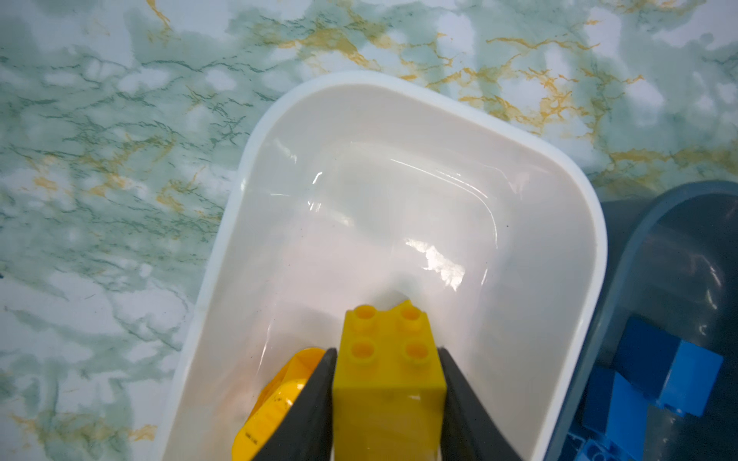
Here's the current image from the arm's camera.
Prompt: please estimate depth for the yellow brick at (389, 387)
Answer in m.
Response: 0.074

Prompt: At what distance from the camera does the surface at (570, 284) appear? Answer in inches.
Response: 4.9

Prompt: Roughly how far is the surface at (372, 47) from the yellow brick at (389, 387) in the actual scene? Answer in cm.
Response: 17.4

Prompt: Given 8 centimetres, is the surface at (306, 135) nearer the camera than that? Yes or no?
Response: no

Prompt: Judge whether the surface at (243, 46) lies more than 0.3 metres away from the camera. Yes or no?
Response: no

